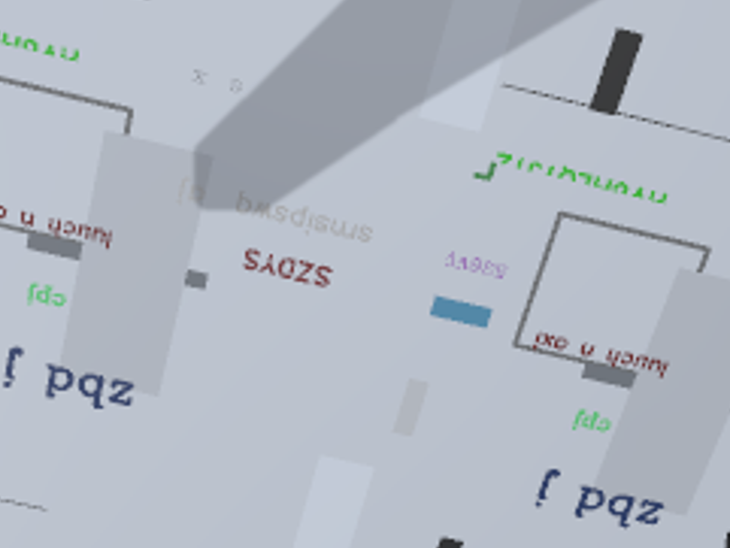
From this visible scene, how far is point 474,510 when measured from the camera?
0.162 meters

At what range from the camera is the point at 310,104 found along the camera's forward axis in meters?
0.142

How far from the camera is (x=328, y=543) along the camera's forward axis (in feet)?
0.538

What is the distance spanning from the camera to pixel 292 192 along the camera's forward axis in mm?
146

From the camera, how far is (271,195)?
146 mm

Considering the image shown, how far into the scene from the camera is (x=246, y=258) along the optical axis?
0.489 ft
